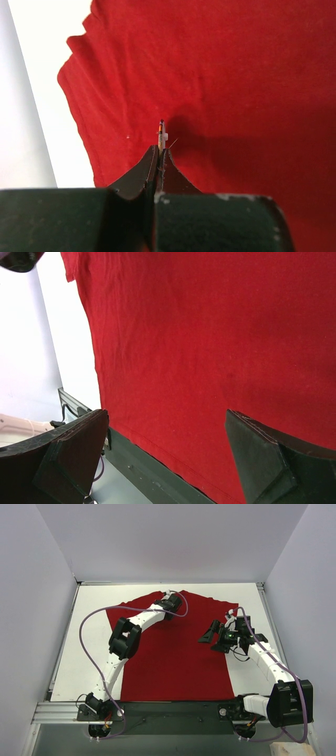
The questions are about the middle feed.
Input: Are my fingertips within 0.3 meters of the cloth at (210, 331)?
(1) No (2) Yes
Output: 2
